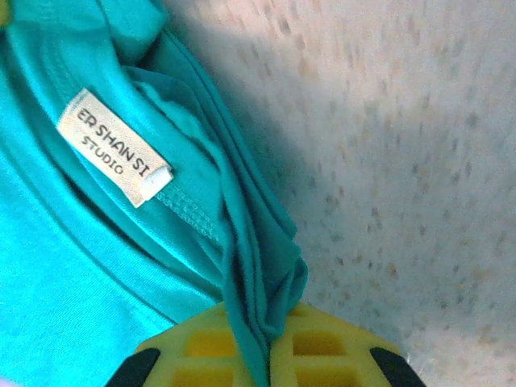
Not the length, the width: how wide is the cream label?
1.5 cm.
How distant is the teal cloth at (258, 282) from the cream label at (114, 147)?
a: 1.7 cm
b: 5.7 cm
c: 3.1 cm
b
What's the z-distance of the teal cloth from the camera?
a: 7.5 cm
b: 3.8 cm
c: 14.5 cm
a
